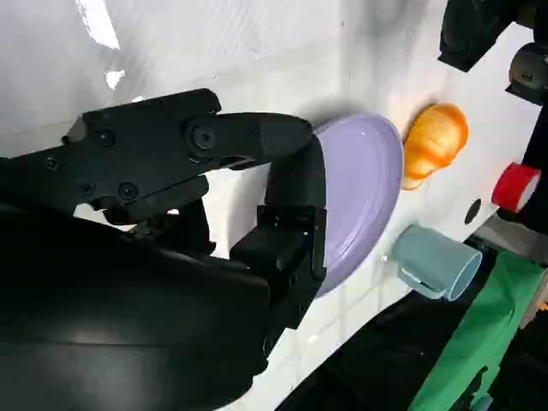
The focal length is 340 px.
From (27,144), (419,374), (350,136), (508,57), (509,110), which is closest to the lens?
(27,144)

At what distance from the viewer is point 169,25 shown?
0.580ft

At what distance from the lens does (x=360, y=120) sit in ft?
0.94

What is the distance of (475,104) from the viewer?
46.0 cm

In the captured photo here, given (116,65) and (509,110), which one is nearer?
(116,65)

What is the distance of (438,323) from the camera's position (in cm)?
91.8

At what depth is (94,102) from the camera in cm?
17.1

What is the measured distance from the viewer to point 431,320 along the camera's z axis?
3.039 feet

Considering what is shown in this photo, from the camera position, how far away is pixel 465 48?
23.4cm

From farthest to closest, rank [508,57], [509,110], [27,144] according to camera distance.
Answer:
[509,110] > [508,57] > [27,144]

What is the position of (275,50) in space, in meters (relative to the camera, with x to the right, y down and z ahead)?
(0.001, -0.106, 0.225)

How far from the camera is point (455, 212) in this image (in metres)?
0.60

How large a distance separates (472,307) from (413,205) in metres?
0.66

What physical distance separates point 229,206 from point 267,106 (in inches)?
3.17

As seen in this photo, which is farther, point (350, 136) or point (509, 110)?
point (509, 110)

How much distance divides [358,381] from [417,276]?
47.8 cm

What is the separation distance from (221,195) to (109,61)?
0.12 m

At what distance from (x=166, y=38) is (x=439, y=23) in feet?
0.93

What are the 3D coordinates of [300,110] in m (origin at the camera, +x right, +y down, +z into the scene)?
(0.021, -0.077, 0.263)

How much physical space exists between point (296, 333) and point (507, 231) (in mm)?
1875

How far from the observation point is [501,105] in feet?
1.71

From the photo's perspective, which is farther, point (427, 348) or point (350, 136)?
point (427, 348)

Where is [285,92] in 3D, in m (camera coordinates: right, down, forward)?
(0.008, -0.085, 0.246)
